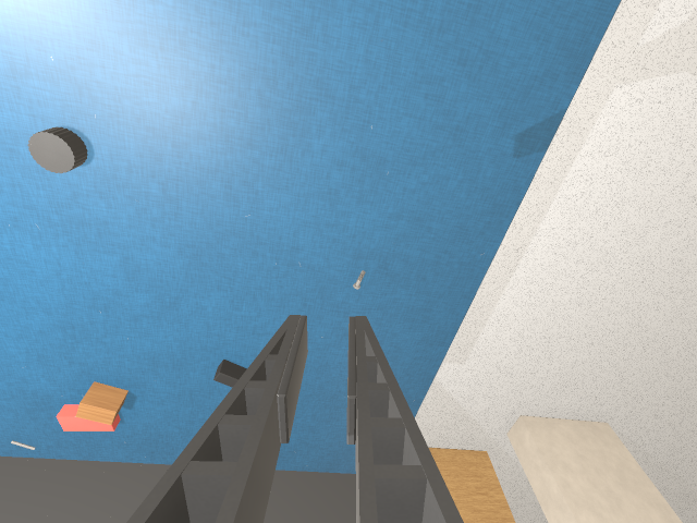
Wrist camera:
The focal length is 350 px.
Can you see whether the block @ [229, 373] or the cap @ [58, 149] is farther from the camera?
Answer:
The block
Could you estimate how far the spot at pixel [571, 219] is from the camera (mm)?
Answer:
1222 mm
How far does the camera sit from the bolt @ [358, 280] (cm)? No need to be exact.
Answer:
41 cm
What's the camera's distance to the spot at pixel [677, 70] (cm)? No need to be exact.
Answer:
99 cm
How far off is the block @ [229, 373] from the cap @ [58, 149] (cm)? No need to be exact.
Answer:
30 cm
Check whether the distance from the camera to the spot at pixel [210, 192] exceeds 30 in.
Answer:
No
